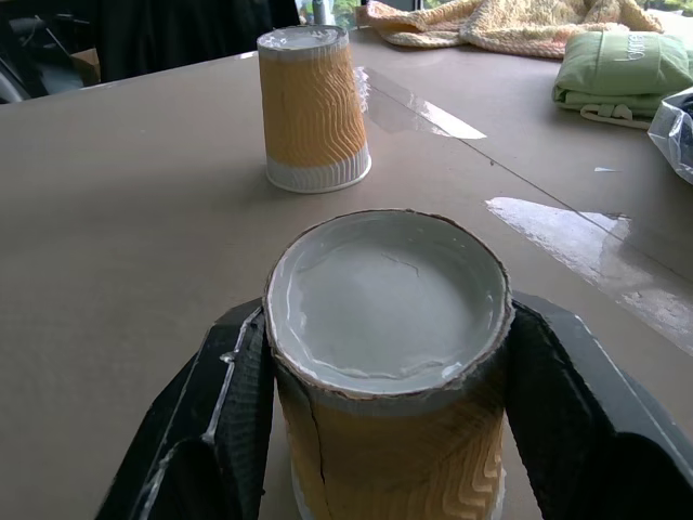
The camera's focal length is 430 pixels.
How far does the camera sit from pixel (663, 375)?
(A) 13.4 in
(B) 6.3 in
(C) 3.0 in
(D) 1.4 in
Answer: B
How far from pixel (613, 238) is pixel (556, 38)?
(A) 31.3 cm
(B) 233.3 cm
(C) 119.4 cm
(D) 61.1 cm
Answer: A
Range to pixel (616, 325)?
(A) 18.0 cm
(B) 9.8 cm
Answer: A
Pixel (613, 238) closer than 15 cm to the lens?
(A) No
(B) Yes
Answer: A
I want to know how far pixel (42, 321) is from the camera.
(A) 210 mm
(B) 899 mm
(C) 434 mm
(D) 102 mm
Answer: A
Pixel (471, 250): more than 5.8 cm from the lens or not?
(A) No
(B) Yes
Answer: B
